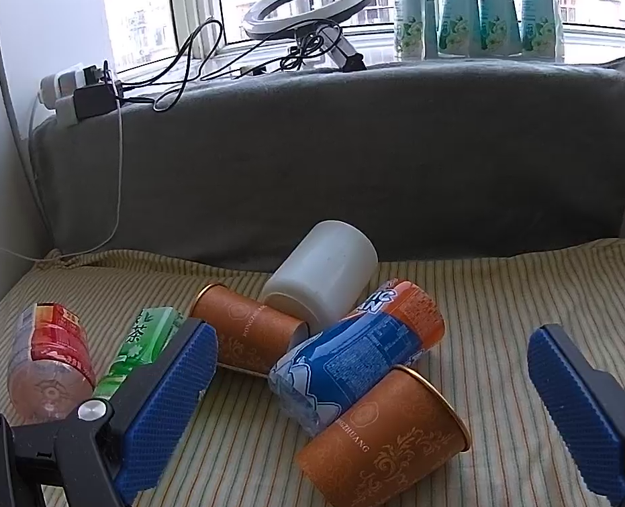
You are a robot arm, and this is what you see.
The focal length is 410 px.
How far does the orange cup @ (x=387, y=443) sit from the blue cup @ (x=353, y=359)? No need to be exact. 7 centimetres
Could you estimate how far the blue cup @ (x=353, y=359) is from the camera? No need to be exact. 26 centimetres
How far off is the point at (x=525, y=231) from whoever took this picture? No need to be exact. 43 centimetres
